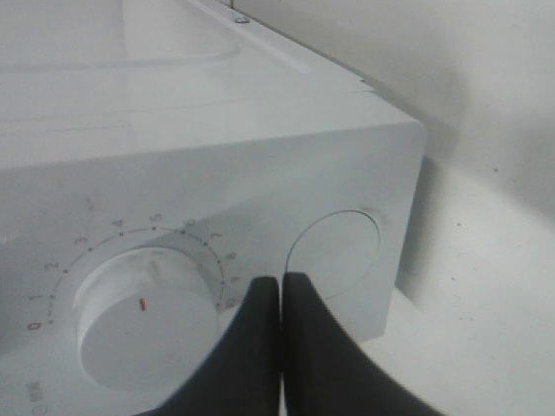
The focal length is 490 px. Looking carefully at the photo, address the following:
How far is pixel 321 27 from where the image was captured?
257 millimetres

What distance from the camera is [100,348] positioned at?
126 mm

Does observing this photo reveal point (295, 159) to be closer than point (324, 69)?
Yes

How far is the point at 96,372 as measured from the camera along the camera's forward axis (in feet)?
0.424

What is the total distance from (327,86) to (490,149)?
61mm

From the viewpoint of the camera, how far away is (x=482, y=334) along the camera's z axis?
17.3cm

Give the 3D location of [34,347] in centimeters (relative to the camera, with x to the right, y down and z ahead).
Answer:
(-6.5, 3.7, 13.5)

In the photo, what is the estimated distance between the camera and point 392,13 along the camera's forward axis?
0.663ft

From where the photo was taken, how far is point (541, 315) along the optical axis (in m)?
0.151

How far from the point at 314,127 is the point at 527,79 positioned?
64 mm

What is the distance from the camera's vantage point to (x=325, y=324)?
0.096 meters

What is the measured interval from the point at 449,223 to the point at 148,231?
0.109 meters

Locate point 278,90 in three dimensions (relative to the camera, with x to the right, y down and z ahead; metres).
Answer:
(0.001, -0.042, 0.176)

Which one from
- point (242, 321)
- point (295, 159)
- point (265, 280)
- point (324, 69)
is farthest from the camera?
point (324, 69)

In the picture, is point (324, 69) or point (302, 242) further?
point (324, 69)

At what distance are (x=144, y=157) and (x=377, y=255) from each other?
8.5 cm

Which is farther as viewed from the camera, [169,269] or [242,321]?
[169,269]

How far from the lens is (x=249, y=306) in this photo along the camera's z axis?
100 mm

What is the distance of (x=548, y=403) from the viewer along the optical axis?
5.97 inches

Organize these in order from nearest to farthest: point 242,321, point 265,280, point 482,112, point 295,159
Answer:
point 242,321 < point 265,280 < point 295,159 < point 482,112

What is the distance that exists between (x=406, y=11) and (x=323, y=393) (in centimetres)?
16.6

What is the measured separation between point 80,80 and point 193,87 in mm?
37

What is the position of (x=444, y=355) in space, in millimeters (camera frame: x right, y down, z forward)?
(63, 55, 191)
